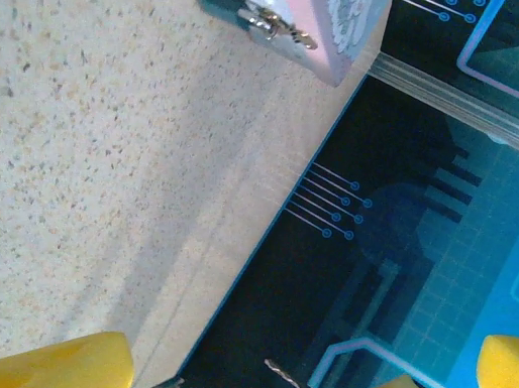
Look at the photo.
How far are the tips of the gripper jaws from the pale cartoon-printed tin box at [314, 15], in centimeters? A rough figure will do. Don't use digits.
fifteen centimetres
